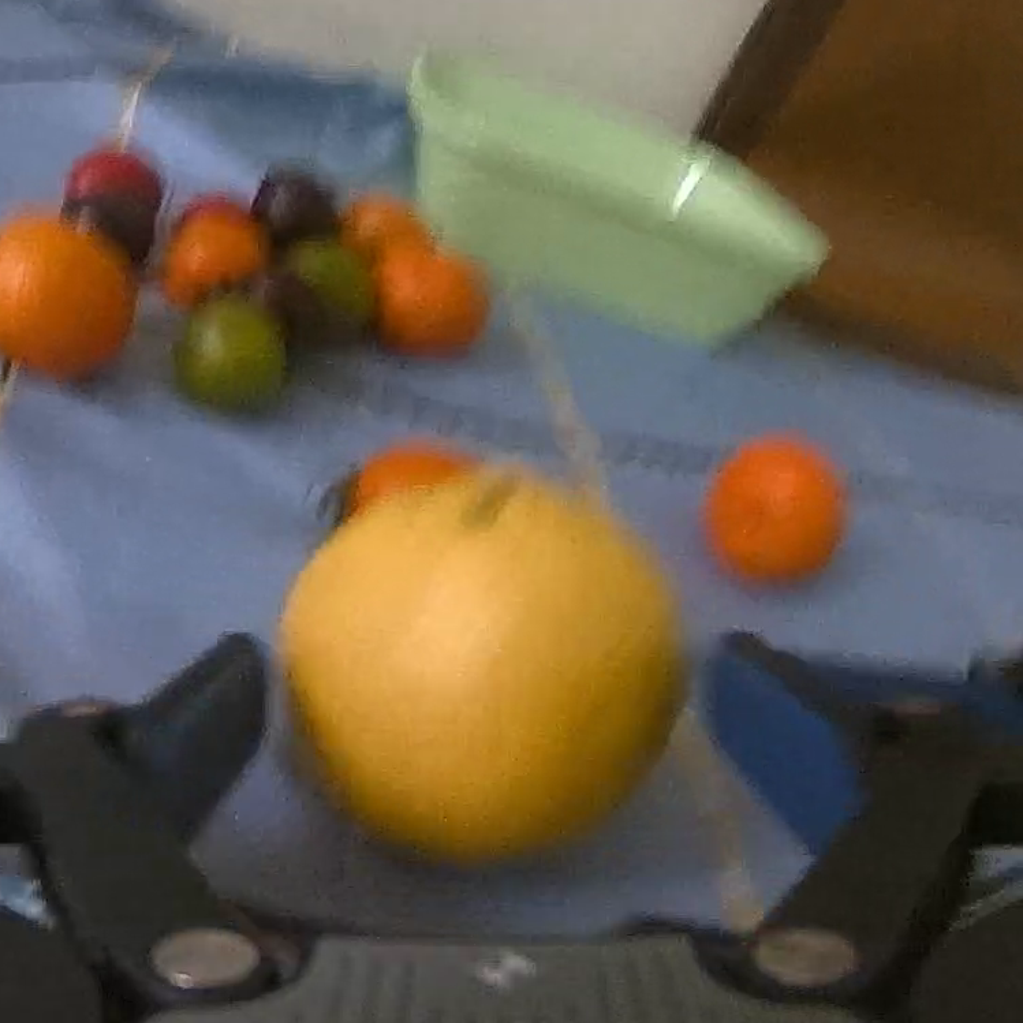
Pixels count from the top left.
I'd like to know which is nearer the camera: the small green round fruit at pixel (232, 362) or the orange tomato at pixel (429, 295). The small green round fruit, by the look of it.
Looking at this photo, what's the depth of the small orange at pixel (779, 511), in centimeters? 25.2 cm.
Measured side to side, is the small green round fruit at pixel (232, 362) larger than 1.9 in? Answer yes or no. No
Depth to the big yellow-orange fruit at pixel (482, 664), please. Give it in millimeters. Looks like 128 mm.
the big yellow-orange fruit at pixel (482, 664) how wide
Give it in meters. It's about 0.055 m across.
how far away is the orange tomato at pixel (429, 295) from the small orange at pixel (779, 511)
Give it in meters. Looks like 0.113 m.
